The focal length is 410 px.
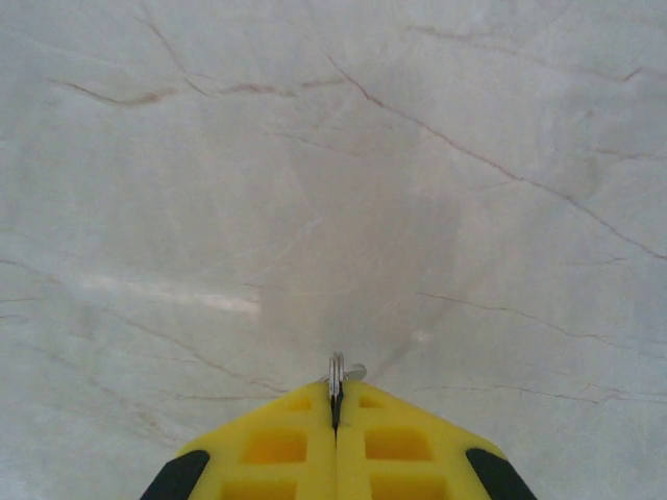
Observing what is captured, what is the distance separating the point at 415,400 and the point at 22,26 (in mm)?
133

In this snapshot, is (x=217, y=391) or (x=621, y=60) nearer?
(x=621, y=60)

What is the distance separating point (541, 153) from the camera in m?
0.093

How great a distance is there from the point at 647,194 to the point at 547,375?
52 millimetres

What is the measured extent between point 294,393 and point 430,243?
4.8cm

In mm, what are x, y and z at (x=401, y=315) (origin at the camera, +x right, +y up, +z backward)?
(19, -17, -107)

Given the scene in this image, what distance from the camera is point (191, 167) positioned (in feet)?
0.323

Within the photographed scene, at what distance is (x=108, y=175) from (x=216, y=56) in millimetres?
39

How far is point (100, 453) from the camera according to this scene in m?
0.128

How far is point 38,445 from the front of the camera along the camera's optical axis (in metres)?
0.129

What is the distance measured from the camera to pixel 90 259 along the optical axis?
10.8cm

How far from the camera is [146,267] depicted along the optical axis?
0.107 m

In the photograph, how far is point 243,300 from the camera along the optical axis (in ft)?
0.357

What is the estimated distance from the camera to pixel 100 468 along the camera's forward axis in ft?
0.427

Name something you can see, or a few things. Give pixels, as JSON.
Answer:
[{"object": "key", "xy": [335, 367]}]

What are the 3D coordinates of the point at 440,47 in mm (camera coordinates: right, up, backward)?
(24, 44, -87)
